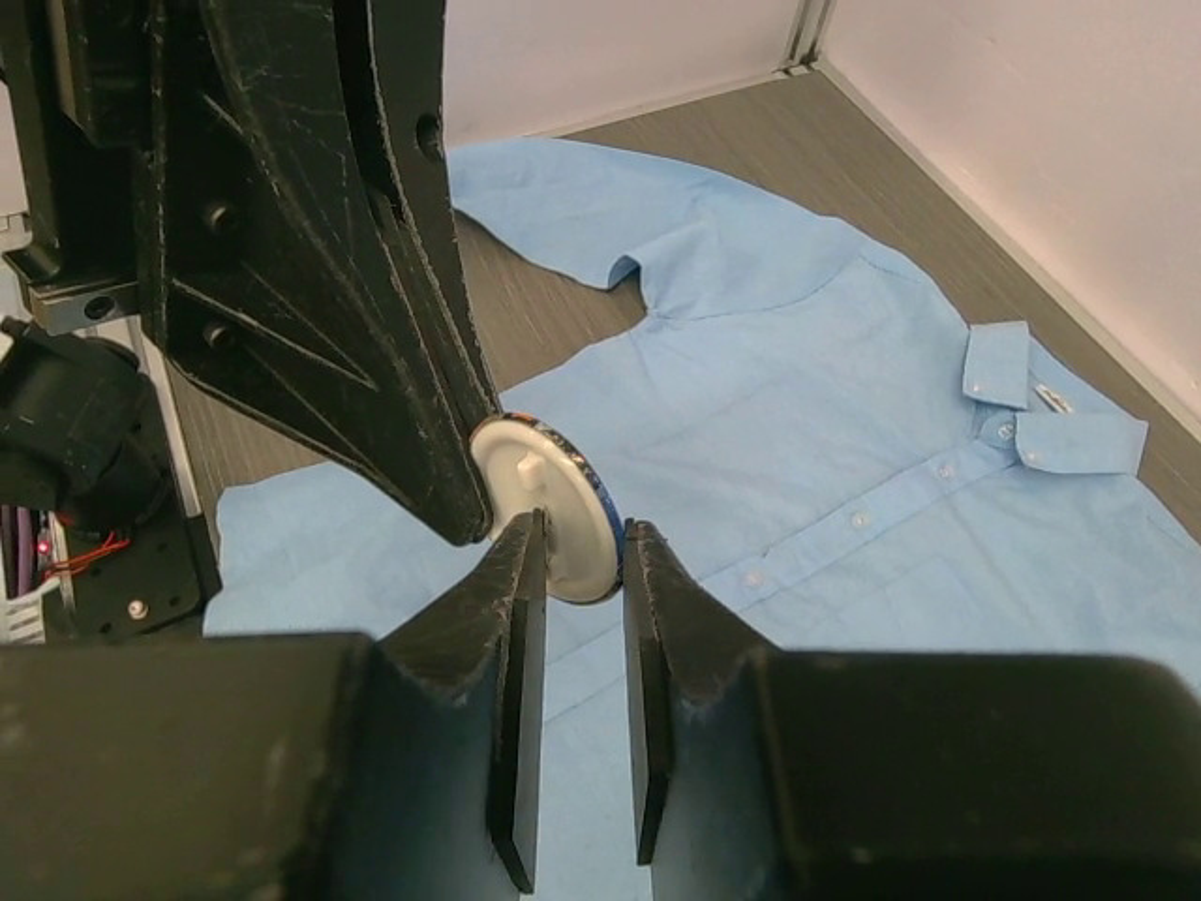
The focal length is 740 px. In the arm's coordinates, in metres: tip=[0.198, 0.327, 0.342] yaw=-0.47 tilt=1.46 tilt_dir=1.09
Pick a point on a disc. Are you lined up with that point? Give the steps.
Disc: pixel (532, 468)
Where the gripper would land if lowered vertically: (589, 538)
Gap right in the picture ≈ -0.013 m
Gap up in the picture ≈ 0.007 m
Picture right, in the arm's axes = (cos(yaw), sin(yaw)) = (cos(-0.47), sin(-0.47)) = (0.892, -0.453)
Picture up, in the arm's axes = (-sin(yaw), cos(yaw)) = (0.453, 0.892)
Move = gap right × picture right + gap up × picture up = -0.013 × (0.892, -0.453) + 0.007 × (0.453, 0.892) = (-0.008, 0.012) m
Goal = tip + move = (0.198, 0.327) + (-0.008, 0.012) = (0.190, 0.339) m
Length of the move = √((-0.008)² + 0.012²) = 0.014 m
Lined up (within 0.02 m)? 0.014 < 0.02, so yes
